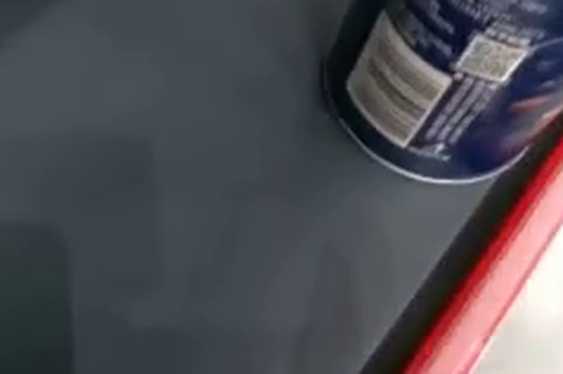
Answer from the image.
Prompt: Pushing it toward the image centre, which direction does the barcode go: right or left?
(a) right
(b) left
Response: (b) left

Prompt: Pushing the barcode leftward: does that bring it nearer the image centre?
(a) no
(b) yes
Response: (b) yes

